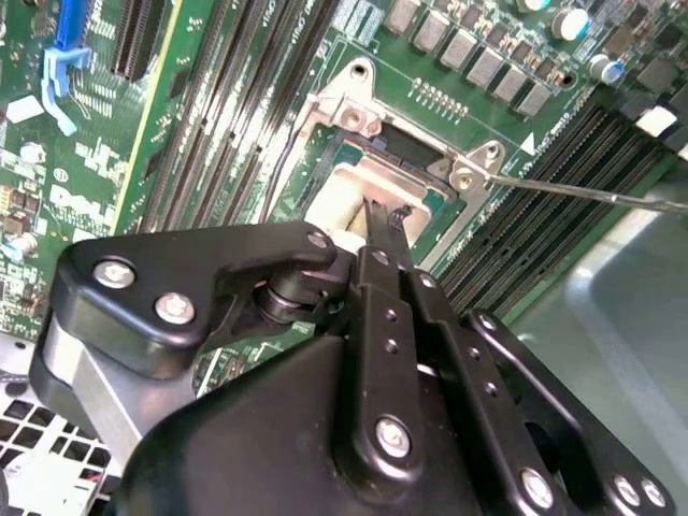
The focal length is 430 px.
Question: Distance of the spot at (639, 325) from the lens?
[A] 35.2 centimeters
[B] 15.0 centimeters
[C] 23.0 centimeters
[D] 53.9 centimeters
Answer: [B] 15.0 centimeters

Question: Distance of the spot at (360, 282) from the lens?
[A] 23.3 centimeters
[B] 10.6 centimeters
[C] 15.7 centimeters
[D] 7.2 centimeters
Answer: [B] 10.6 centimeters

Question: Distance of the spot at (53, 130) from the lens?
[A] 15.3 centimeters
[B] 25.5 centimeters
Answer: [A] 15.3 centimeters

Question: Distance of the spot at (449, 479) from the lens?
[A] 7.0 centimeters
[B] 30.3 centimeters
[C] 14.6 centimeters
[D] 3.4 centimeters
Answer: [A] 7.0 centimeters

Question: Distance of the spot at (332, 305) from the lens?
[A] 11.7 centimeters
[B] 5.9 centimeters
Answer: [A] 11.7 centimeters

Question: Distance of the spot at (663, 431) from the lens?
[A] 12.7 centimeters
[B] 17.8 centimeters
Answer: [A] 12.7 centimeters

